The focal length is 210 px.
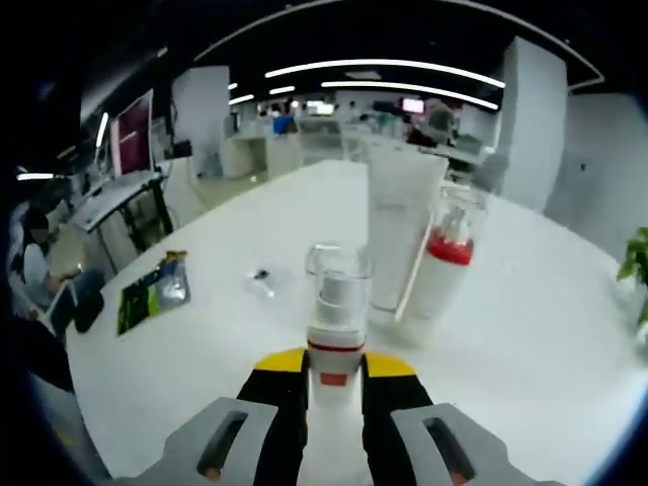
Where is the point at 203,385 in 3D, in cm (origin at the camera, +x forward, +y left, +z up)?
(15.7, 13.7, -13.4)

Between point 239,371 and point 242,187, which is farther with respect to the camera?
point 242,187

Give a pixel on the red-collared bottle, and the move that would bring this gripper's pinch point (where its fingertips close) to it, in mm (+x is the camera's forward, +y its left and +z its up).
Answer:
(438, 274), offset (23, -66, 39)

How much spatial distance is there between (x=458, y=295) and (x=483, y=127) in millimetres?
5239

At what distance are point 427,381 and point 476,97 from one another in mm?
5488

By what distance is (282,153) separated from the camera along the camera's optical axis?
7.708 feet

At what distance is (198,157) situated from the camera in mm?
3160

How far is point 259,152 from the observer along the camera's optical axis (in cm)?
297.7

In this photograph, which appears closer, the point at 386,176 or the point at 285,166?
the point at 386,176

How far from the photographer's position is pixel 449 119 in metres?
2.823

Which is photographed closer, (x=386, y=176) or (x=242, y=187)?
(x=386, y=176)

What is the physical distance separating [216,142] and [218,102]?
2.712 ft

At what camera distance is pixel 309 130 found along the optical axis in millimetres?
1614

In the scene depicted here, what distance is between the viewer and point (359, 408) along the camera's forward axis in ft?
0.513

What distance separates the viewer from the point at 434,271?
0.152 meters

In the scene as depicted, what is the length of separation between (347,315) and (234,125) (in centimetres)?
400.9

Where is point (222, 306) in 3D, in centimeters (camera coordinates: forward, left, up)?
(24.6, 15.0, -6.8)

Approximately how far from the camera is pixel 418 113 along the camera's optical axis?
3.576m
